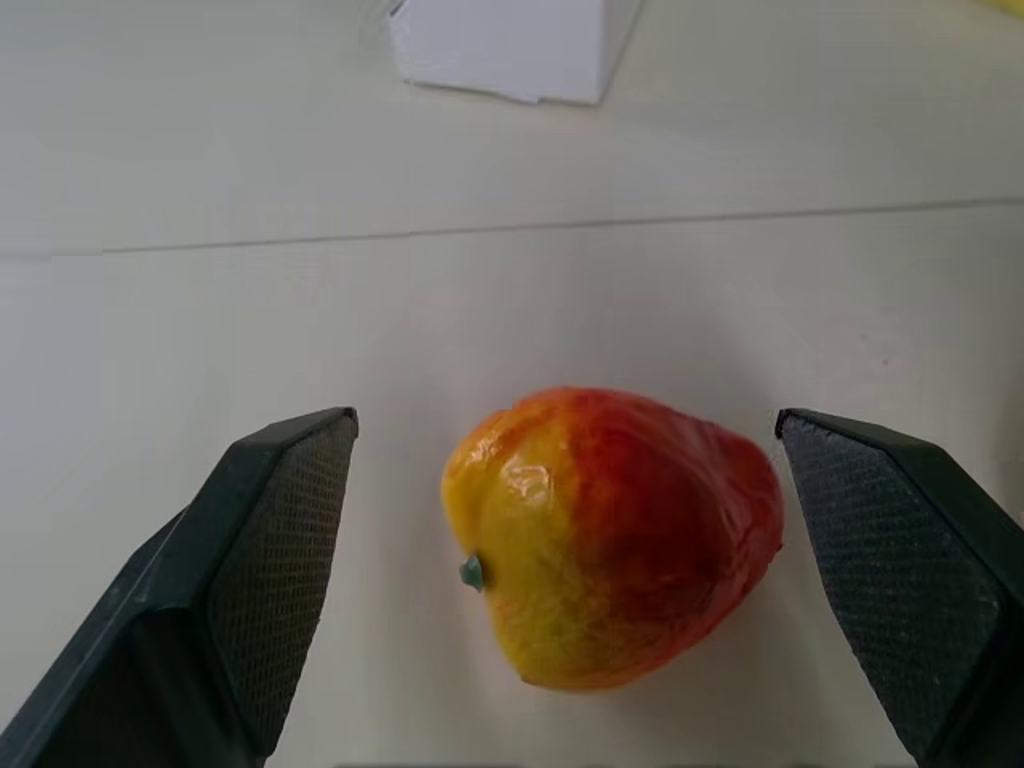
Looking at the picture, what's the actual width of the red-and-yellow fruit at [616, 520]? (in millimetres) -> ~60mm.
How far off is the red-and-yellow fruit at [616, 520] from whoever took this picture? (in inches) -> ~3.9in.
